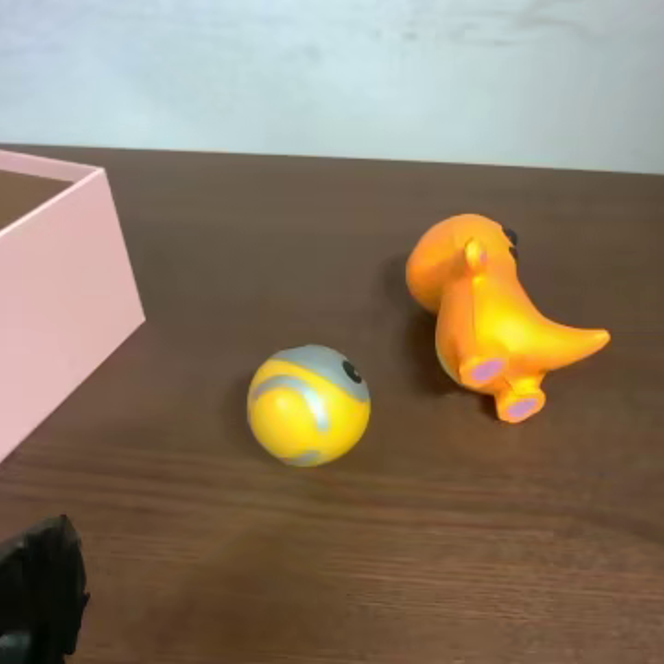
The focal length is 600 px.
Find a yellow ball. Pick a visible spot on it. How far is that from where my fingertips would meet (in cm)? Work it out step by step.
Where the fingertips would meet: pixel (369, 549), depth ≈ 9.5 cm
Yellow ball: pixel (308, 404), depth ≈ 27.7 cm
Forward = object depth - fingertip depth = 27.7 - 9.5 = 18.2 cm
Right of the fingertips ≈ -2.8 cm
Down from the fingertips ≈ 0.0 cm
Total distance = √(forward² + right² + down²) = √(18.2² + (-2.8)² + 0.0²) = 18.4 cm
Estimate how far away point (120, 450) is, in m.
0.303
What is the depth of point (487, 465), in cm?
30.0
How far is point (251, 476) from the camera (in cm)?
29.2
